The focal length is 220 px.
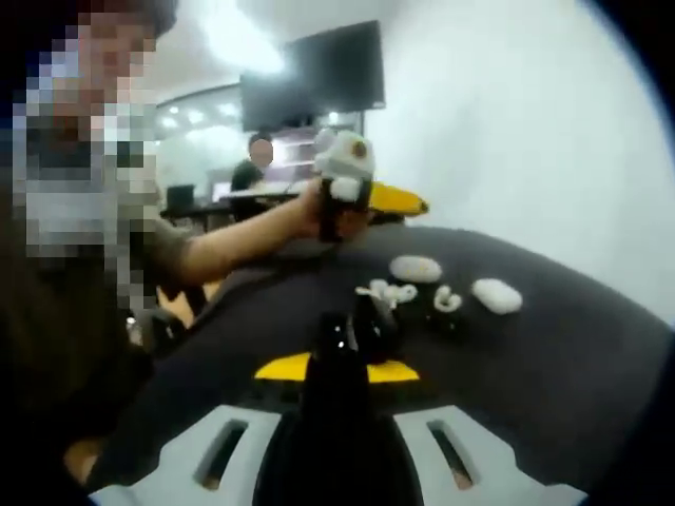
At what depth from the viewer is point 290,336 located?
0.520ft

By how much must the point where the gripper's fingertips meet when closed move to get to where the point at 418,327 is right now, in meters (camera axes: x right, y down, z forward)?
(0.056, 0.006, 0.042)

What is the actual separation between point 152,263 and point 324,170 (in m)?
0.28

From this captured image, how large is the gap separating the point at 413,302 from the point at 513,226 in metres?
0.59

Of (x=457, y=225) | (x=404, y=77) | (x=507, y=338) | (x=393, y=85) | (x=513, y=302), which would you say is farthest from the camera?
(x=393, y=85)

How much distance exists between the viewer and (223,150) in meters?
2.21

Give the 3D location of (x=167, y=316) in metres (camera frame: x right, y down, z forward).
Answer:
(-0.356, 0.131, 0.353)

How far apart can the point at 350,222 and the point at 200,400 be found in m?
0.25

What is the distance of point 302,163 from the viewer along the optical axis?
762 mm

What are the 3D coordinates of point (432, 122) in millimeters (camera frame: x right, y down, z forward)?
(475, -654, 899)

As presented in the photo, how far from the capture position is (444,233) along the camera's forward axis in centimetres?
61.3

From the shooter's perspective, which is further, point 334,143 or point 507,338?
point 334,143

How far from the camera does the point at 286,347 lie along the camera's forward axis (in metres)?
0.15

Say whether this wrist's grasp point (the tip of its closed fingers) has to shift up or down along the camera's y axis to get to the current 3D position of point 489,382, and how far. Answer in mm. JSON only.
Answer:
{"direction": "down", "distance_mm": 26}

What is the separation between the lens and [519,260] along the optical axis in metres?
0.36

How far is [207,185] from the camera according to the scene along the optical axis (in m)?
2.25

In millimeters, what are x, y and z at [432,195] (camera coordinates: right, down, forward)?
(482, -296, 1030)

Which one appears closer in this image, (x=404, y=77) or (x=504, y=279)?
(x=504, y=279)

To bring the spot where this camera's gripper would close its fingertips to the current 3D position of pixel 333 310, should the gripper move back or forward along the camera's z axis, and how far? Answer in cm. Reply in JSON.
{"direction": "forward", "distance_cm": 7.1}

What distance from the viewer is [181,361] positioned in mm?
113

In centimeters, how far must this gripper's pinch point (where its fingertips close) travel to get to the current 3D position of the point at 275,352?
5.6

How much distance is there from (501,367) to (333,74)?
2.696ft

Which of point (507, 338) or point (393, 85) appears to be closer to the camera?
point (507, 338)

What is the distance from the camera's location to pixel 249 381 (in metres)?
0.11

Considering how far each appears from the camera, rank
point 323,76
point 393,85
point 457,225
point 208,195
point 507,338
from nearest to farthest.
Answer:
point 507,338, point 323,76, point 457,225, point 393,85, point 208,195

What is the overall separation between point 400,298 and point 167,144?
3.25 meters

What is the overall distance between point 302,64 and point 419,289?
0.84m
